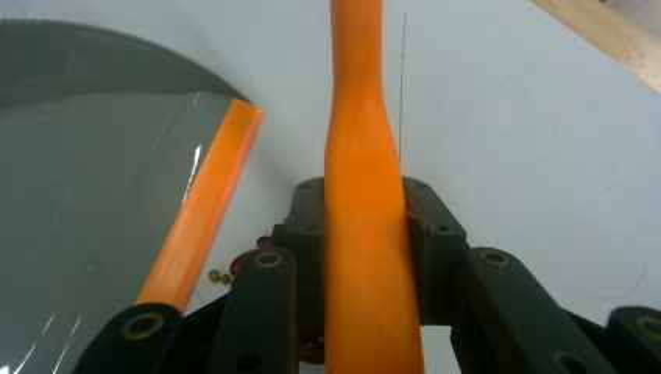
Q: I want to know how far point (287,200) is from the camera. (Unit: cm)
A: 16.1 centimeters.
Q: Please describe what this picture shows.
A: The picture shows a black gripper closed around a long orange object above a white surface, with a shiny grey object and another orange piece to the left and a few small bean-like objects nearby.
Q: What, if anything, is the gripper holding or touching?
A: A smooth orange handle-like object.
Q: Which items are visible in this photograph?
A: The items in view are a black gripper, two long orange pieces, a shiny grey curved object, several small red and greenish bean-like objects, a white surface and a piece of light wood.
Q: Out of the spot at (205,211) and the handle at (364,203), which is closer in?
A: The handle.
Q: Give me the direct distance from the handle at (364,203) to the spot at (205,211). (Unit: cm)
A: 8.5 centimeters.
